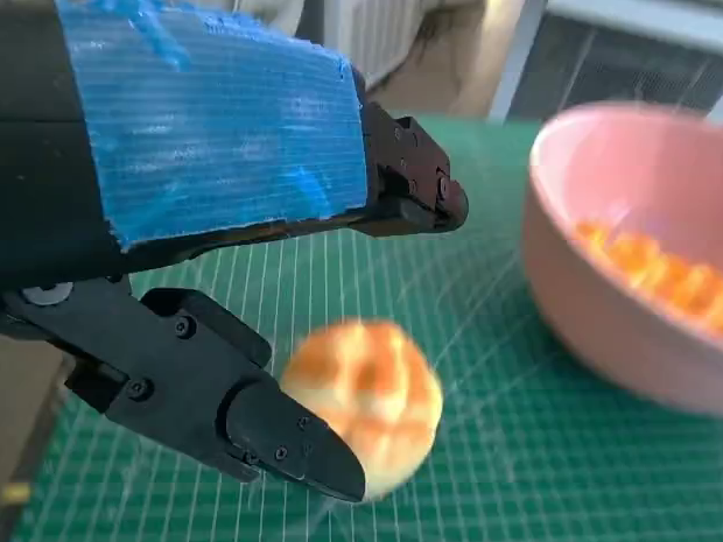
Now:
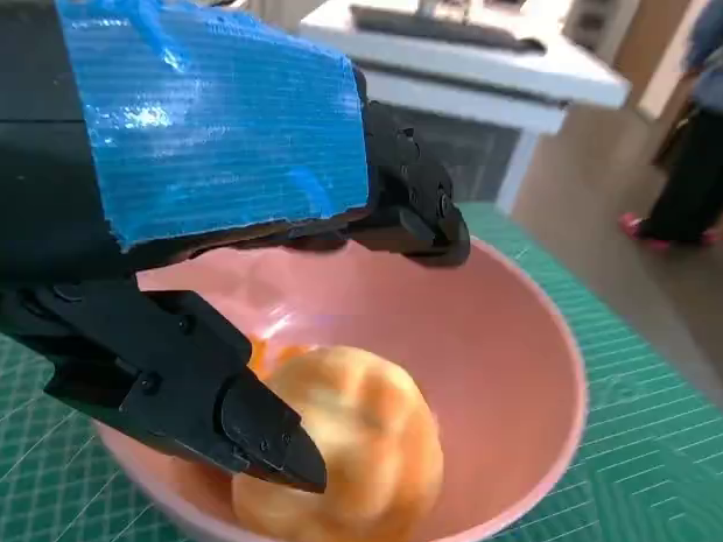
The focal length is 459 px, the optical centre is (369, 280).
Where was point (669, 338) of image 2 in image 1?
out of view
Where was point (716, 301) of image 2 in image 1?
out of view
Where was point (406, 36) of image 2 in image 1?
out of view
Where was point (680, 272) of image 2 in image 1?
out of view
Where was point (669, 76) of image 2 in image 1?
out of view
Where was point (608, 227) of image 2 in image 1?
out of view
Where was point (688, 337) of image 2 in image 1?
out of view
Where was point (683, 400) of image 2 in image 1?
out of view
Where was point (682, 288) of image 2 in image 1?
out of view
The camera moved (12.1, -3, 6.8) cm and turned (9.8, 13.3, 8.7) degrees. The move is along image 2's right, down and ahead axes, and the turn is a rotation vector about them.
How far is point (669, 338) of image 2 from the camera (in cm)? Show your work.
Match in image 1: out of view, so can't triangulate
Depth by eye ~ 165.9 cm
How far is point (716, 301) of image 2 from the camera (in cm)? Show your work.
Match in image 1: out of view, so can't triangulate
Depth by eye ~ 189.3 cm
